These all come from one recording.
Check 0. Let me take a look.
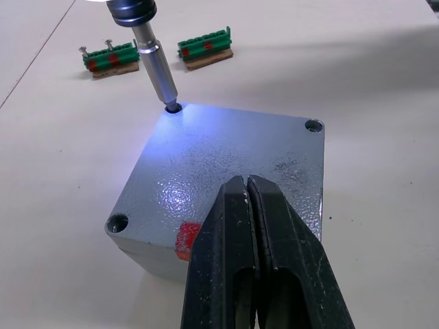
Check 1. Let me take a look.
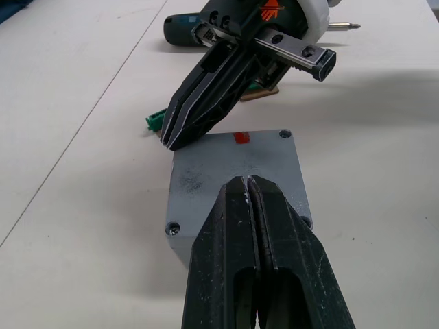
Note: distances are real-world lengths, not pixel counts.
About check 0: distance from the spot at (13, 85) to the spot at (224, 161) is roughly 28 cm
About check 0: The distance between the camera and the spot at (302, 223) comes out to 7 cm.
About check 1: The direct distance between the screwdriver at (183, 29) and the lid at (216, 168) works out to 25 cm.
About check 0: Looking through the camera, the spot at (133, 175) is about 11 cm away.
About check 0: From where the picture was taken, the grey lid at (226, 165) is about 11 cm away.
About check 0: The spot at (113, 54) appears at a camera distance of 25 cm.
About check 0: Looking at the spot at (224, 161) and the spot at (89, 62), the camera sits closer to the spot at (224, 161).
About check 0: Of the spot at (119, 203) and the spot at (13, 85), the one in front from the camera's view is the spot at (119, 203).
